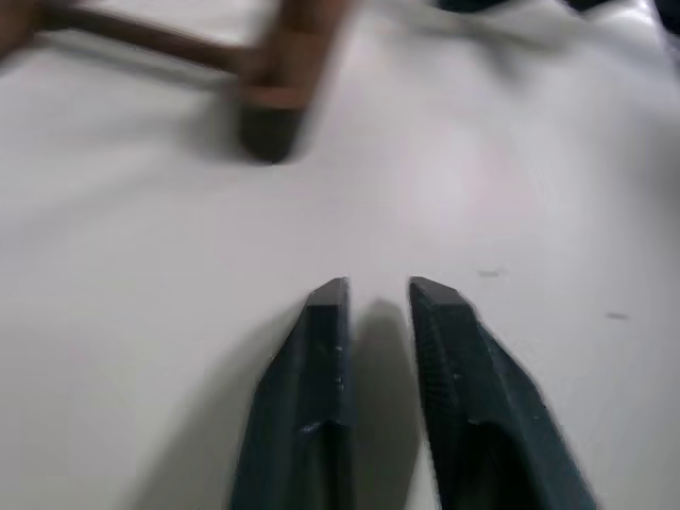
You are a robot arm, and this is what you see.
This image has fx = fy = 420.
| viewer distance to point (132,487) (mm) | 76 |
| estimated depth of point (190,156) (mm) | 118 |
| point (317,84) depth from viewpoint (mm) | 124 |
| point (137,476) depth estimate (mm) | 77 |
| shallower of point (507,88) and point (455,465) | point (455,465) |
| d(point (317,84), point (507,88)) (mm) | 104 |
